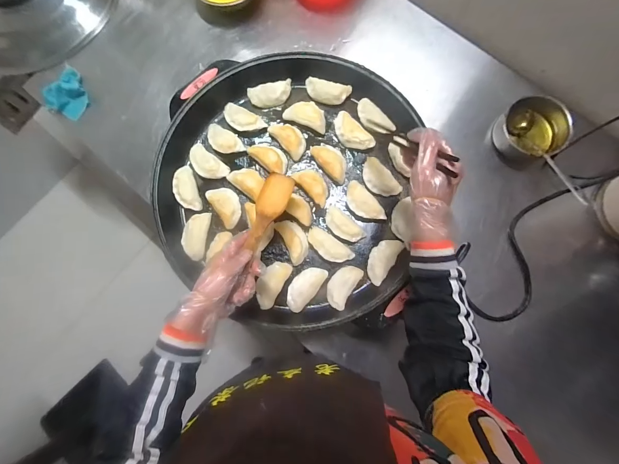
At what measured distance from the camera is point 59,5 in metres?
0.73

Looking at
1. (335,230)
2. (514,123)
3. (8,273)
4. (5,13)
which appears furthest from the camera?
(8,273)

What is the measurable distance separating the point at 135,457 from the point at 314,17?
0.94 meters

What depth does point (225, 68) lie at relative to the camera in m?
0.61

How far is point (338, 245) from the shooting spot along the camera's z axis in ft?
1.88

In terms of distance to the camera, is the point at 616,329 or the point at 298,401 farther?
the point at 616,329

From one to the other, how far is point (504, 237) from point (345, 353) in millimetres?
427

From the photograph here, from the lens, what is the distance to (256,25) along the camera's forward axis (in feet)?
2.43

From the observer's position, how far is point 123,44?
0.75 meters

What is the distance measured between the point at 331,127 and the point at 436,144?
0.955 feet

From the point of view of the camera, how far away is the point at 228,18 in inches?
29.25

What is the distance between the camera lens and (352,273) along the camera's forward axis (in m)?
0.56

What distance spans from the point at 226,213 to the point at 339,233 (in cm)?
23.1

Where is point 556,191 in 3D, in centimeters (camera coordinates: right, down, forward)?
(53.5, -8.8, 63.0)

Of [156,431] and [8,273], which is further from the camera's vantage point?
[8,273]

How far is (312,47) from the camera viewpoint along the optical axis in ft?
2.39

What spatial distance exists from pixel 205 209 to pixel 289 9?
57.0cm

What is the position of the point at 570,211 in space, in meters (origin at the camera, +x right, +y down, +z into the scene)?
(0.562, -0.044, 0.627)

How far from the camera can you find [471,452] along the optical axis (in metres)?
0.25

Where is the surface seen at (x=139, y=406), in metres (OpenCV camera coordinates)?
(-0.207, 0.212, 0.355)

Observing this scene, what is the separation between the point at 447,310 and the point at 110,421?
1.446ft

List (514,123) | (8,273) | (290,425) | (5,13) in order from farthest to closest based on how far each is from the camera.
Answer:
1. (8,273)
2. (5,13)
3. (514,123)
4. (290,425)

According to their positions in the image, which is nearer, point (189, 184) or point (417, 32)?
point (189, 184)
